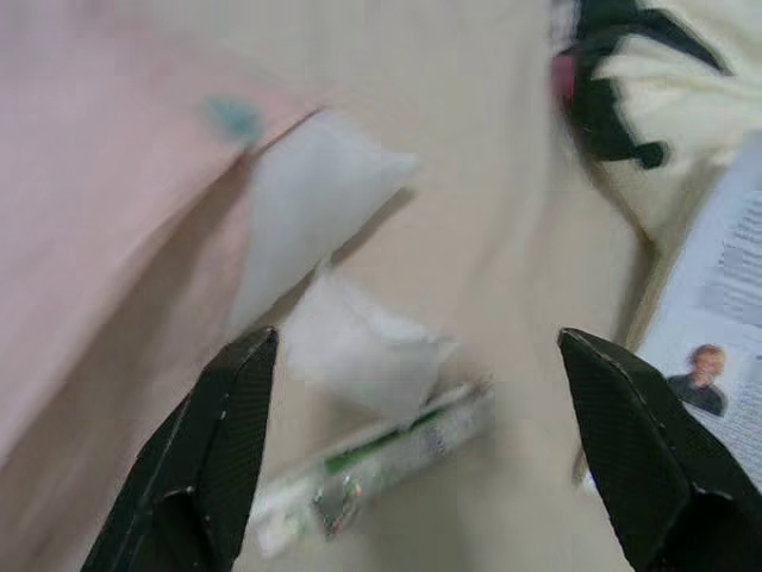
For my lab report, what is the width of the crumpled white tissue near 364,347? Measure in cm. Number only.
6.3
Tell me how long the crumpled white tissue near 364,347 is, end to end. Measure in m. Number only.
0.097
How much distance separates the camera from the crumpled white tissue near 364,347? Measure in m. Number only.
0.289
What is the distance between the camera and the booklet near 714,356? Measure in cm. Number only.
25.0
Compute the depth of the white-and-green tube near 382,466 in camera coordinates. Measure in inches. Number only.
10.2
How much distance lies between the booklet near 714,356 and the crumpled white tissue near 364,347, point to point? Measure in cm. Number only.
18.8
